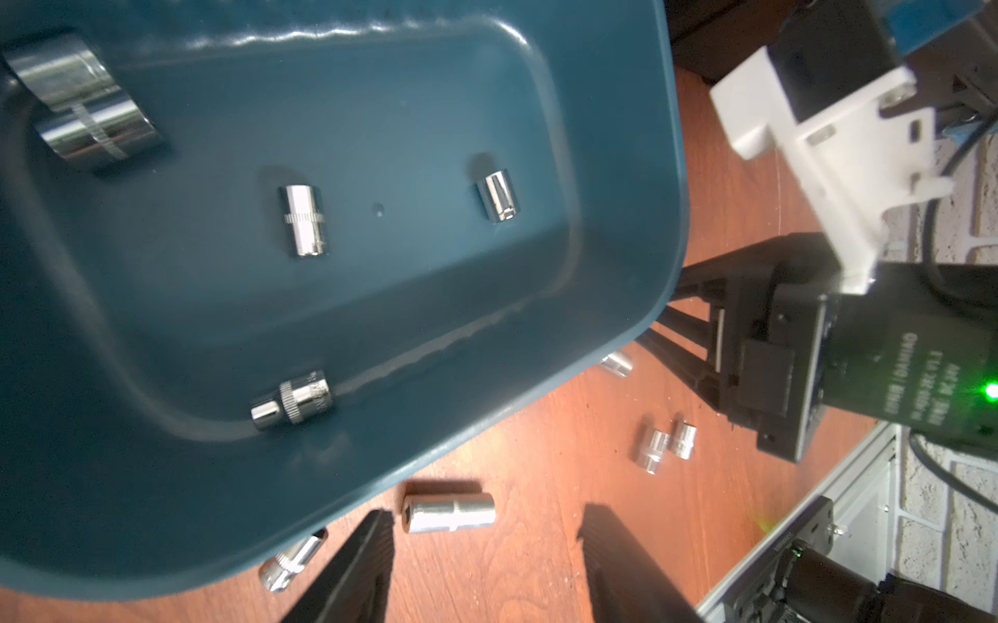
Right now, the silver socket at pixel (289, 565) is 11.3 cm from the gripper tips.
